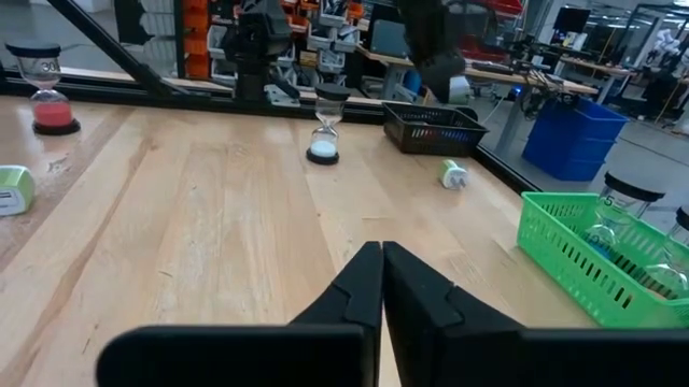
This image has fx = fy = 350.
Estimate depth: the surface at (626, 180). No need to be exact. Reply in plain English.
Approximately 313 mm.
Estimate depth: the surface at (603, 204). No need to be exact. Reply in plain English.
Approximately 333 mm.
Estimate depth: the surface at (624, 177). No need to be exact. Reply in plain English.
Approximately 315 mm.
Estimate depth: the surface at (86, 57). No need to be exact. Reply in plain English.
Approximately 3129 mm.
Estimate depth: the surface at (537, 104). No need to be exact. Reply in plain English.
Approximately 2861 mm.
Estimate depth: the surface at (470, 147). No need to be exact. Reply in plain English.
Approximately 581 mm.
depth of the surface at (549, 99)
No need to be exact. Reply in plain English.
It's about 2818 mm away.
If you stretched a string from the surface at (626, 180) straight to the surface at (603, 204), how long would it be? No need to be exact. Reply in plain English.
It comes to 31 mm.
